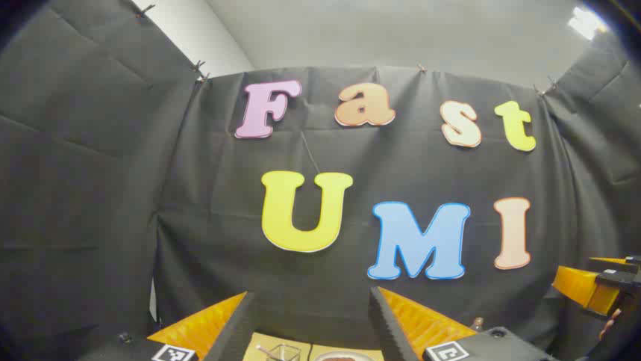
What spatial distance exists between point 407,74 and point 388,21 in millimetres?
1481

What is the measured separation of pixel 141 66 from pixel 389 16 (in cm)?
222.5

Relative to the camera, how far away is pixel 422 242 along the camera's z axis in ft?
2.579

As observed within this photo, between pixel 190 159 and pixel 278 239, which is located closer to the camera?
pixel 278 239

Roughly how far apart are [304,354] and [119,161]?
3.723 feet

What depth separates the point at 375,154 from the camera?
0.932 metres

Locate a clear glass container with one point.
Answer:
(283, 359)

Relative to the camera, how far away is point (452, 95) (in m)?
0.974

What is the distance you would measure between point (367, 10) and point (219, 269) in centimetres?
266.9

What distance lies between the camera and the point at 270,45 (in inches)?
95.97

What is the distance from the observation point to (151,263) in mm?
783

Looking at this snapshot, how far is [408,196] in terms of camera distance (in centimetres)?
85.6

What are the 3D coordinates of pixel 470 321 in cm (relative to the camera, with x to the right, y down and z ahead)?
(57.8, 59.0, 61.2)

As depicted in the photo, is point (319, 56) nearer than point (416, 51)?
No

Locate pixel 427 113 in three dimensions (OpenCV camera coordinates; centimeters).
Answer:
(48.0, -34.3, 95.7)

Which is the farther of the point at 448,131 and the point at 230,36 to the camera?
the point at 230,36

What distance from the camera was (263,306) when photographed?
79.6 centimetres

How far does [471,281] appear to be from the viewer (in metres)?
0.681
